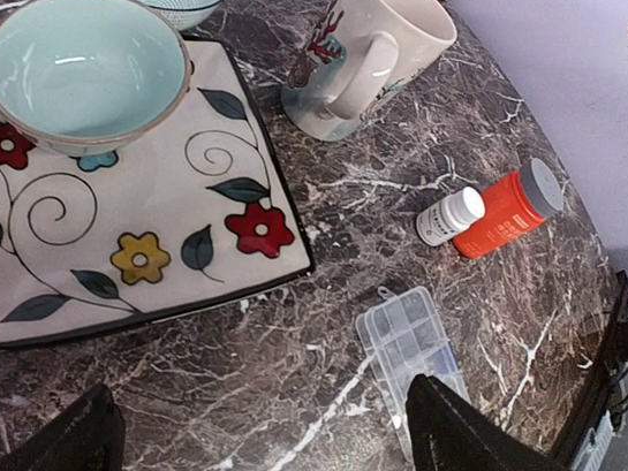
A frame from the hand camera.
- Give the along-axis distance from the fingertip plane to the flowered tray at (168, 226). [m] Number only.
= 0.146
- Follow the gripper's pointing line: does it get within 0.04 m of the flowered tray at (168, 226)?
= No.
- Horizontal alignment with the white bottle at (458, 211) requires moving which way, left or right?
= right
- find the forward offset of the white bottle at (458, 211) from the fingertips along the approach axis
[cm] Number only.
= 20.1
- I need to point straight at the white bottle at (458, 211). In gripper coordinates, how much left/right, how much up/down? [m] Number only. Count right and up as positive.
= (0.159, -0.043)
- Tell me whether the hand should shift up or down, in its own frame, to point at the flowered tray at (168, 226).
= down
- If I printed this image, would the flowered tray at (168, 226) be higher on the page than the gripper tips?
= Yes.
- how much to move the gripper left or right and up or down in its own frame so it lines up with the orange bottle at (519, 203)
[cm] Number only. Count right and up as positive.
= (21.3, -3.2)
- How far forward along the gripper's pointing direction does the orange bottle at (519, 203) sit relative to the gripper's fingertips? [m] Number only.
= 0.191
